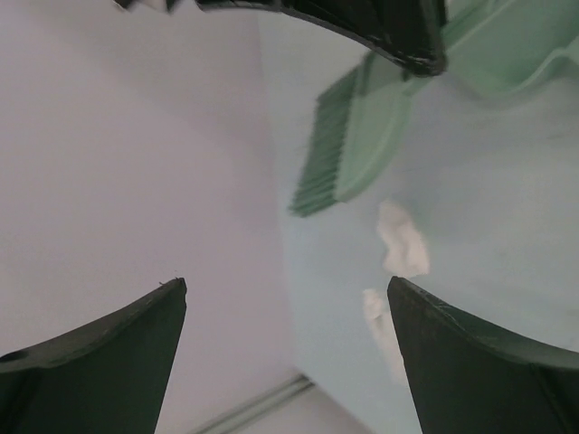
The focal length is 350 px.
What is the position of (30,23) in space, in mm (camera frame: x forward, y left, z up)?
(441, 330, 246)

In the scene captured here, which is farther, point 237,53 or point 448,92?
point 237,53

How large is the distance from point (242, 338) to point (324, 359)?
165 mm

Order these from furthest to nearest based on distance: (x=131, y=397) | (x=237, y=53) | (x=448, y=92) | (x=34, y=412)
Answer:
(x=237, y=53), (x=448, y=92), (x=131, y=397), (x=34, y=412)

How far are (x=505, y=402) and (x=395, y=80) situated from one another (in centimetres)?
17.3

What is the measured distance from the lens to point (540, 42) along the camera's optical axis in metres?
0.28

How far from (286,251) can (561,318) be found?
18.24 inches

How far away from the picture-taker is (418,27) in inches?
6.51

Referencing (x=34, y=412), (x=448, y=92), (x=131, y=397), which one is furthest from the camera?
(x=448, y=92)

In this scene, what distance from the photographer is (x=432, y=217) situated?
0.40 m

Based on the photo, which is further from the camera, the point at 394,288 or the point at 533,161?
the point at 533,161

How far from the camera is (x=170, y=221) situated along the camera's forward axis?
1.896ft

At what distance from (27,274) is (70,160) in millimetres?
167

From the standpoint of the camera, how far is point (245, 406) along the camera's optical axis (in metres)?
0.71

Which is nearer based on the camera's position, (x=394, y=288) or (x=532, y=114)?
(x=394, y=288)

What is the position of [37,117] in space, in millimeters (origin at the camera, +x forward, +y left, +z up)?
(460, 335, 135)

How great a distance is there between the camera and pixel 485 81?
0.32 m

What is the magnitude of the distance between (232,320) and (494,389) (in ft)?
2.10

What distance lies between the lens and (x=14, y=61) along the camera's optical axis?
438mm

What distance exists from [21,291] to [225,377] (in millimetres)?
383

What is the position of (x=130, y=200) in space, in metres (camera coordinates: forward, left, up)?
(0.539, 0.248, 0.030)

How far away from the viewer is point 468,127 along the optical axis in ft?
1.12

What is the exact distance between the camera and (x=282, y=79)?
57.8 cm
